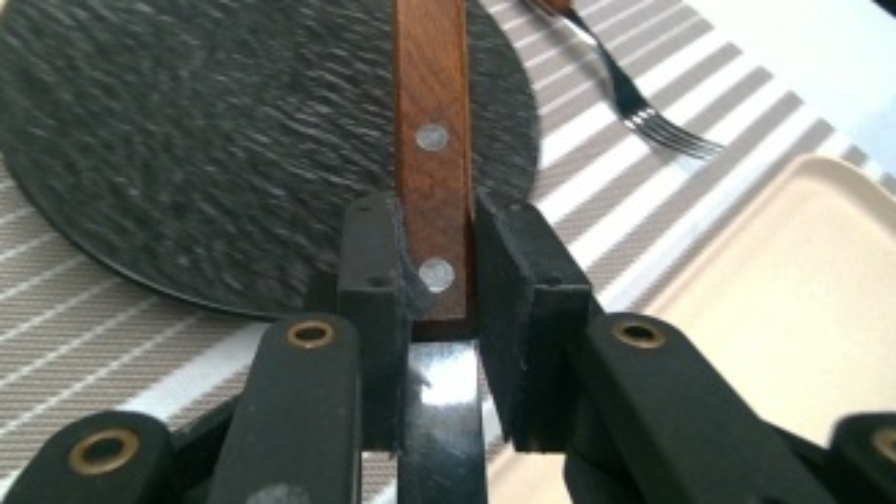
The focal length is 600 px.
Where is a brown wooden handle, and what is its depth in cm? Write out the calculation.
Location: (434, 138)
Edge pixels: (394, 130), (466, 129)
Span in the image = sqrt((466 - 394)^2 + (130 - 129)^2) = 72 px
Physical span: about 1.2 cm
Distance = focal length * physical span / span in the image = 600 * 1.2 / 72 = 10.0 cm
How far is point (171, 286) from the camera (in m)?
0.18
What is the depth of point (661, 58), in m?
0.33
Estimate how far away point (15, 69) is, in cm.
20.1
